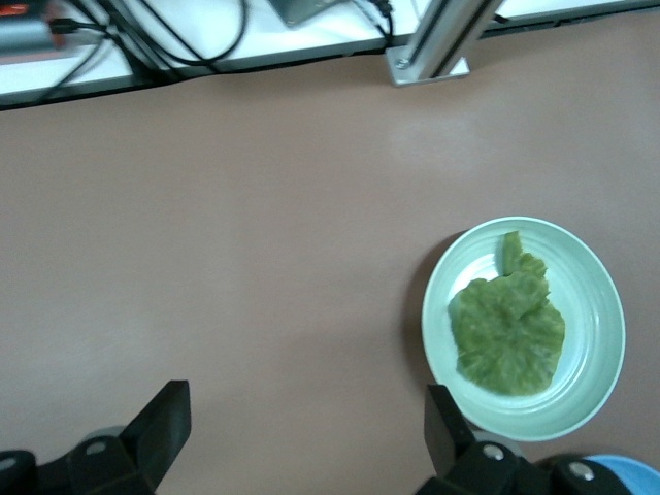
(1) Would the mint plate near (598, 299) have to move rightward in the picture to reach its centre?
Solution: no
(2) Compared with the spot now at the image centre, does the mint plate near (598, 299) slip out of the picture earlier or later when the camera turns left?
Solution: earlier
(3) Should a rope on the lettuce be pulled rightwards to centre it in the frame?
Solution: no
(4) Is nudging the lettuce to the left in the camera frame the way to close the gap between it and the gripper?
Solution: yes
